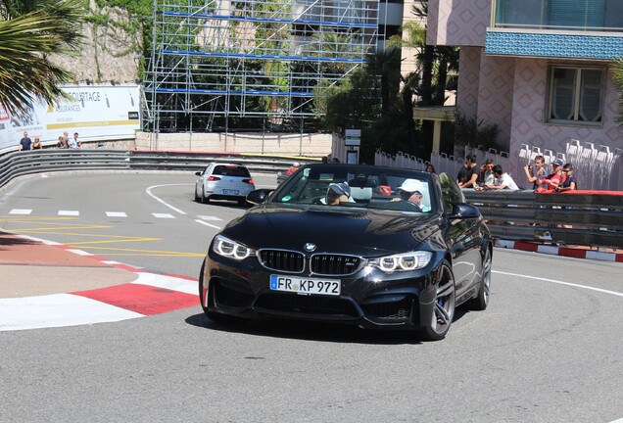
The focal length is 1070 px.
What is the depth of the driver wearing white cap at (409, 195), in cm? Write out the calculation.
Endpoints: (392, 198), (427, 210)
Actual size: about 33.4 cm
Apparent size = sqrt((427 - 392)^2 + (210 - 198)^2) = 37 px
Distance from the camera = focal length * actual size / apparent size = 1070 * 33.4 / 37 = 965.9 cm
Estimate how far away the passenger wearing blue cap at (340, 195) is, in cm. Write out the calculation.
Endpoints: (325, 197), (351, 197)
Actual size: about 24.1 cm
Apparent size = 351 - 325 = 26 px
Distance from the camera = focal length * actual size / apparent size = 1070 * 24.1 / 26 = 991.8 cm
